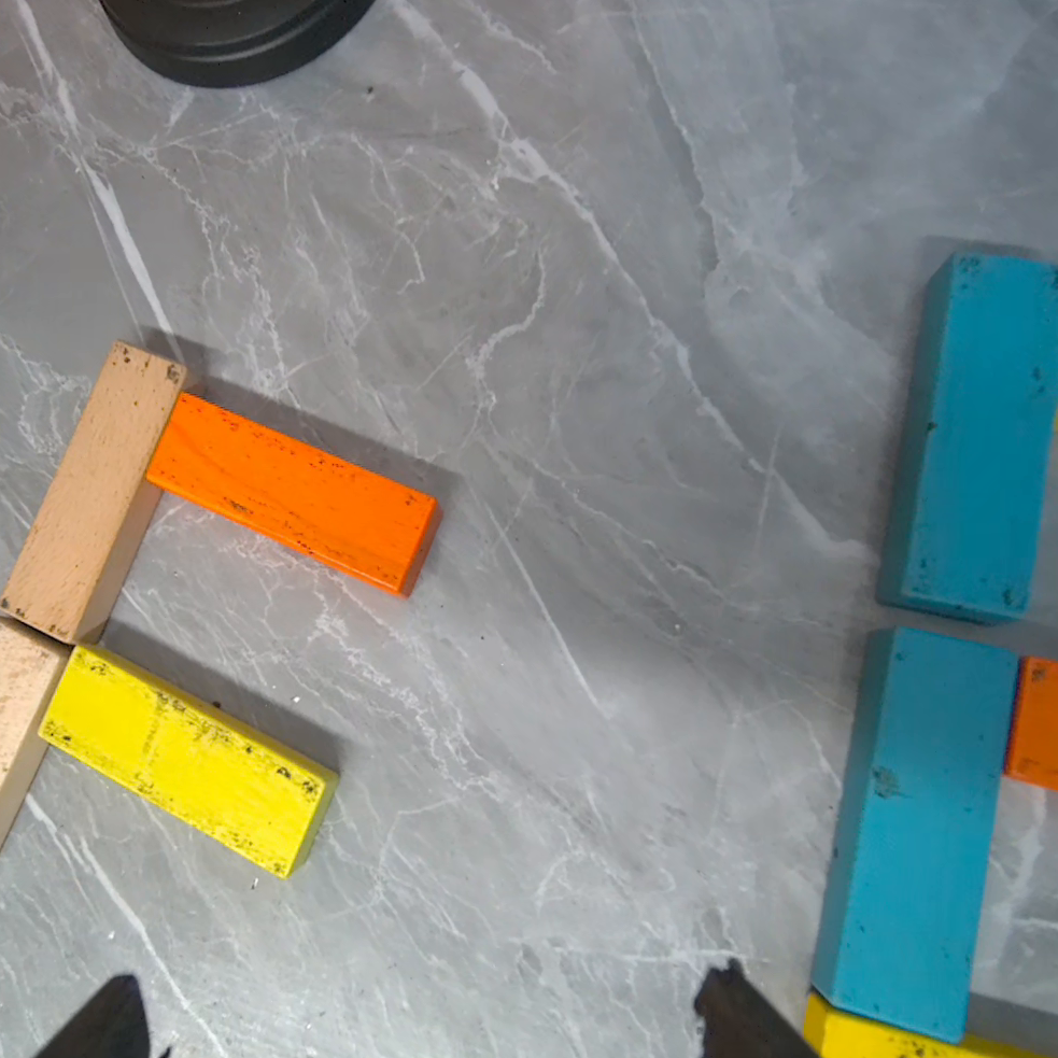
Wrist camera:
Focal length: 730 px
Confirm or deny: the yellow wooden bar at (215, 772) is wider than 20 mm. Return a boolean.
true
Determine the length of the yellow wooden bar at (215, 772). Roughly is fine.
roughly 90 mm
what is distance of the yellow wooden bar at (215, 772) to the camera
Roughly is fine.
roughly 212 mm
